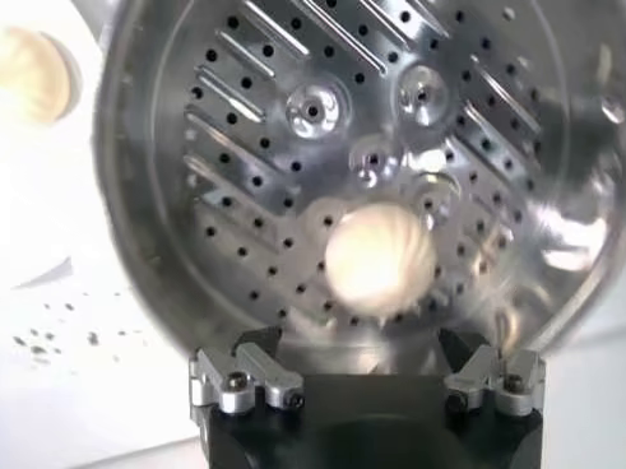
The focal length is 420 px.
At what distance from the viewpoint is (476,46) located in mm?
272

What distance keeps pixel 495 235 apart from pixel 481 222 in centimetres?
1.6

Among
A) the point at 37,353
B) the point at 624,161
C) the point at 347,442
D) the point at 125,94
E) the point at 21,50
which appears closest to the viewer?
the point at 347,442

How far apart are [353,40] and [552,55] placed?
13.3cm

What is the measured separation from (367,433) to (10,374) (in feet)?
1.557

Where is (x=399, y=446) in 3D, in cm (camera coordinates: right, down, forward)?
(2.6, 6.3, 12.2)

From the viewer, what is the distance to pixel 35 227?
15.97 inches

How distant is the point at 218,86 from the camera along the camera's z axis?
0.262m

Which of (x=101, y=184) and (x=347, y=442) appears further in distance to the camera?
(x=101, y=184)

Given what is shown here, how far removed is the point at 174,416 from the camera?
1.605 ft

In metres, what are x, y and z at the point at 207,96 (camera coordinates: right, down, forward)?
(-0.065, -0.085, 0.263)

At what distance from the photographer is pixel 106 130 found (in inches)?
7.69

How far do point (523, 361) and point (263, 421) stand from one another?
10.4cm

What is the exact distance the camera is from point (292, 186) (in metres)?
0.284

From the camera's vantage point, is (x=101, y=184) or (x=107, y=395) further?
(x=107, y=395)

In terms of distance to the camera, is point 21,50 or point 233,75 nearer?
point 233,75

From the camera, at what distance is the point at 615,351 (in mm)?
506

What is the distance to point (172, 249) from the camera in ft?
0.864

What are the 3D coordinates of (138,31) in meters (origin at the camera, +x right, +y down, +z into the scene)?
(-0.076, -0.089, 0.188)

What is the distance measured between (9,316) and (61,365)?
7.1 centimetres

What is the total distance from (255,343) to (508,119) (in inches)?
9.12

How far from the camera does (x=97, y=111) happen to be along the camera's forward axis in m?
0.194

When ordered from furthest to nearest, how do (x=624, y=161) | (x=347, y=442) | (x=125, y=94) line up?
(x=624, y=161), (x=125, y=94), (x=347, y=442)
